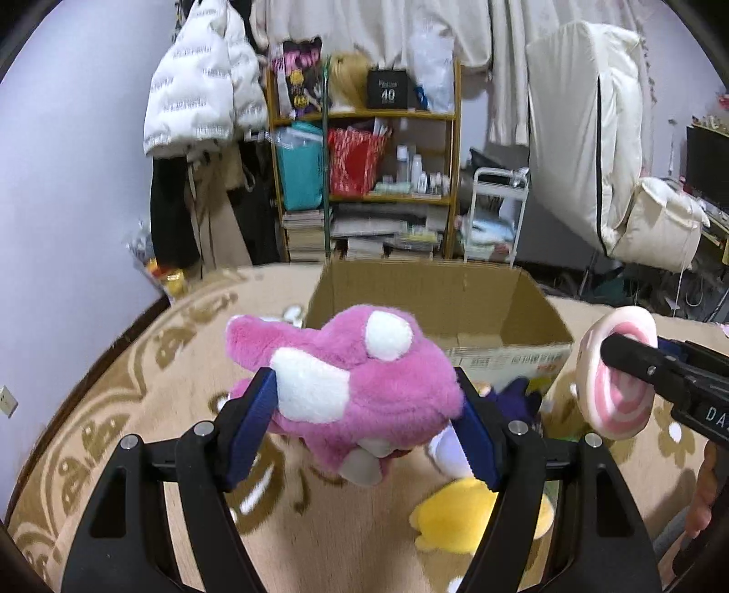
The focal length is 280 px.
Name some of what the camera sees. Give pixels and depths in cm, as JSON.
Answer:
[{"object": "dark purple plush", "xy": [520, 397], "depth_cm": 19.7}, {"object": "yellow plush", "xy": [456, 516], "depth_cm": 14.0}, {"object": "white puffer jacket", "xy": [201, 91], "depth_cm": 55.7}, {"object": "open brown cardboard box", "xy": [465, 310], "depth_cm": 34.7}, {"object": "white trolley", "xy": [497, 205], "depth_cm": 102.0}]

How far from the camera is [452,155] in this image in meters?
0.914

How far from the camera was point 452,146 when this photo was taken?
0.878 meters

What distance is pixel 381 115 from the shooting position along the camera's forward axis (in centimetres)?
84.3

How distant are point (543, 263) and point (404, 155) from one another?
36.99 inches

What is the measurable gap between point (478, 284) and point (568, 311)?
0.259m

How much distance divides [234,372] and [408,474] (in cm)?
23.4

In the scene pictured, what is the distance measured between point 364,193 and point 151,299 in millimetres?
1045

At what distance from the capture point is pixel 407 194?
3.283ft

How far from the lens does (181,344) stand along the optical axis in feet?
1.215

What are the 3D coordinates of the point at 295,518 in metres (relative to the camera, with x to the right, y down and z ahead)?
(-0.057, 0.192, 0.184)

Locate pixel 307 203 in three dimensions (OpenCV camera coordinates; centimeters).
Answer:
(-20.2, -35.5, 100.9)

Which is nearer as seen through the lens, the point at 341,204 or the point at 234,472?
the point at 234,472

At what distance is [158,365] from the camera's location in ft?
1.098

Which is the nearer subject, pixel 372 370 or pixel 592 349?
pixel 372 370

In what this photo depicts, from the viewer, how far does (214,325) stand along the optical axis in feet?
1.300

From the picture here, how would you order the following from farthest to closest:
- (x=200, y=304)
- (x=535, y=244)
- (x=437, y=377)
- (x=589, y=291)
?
(x=535, y=244) > (x=589, y=291) > (x=200, y=304) > (x=437, y=377)

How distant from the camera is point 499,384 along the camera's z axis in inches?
8.68
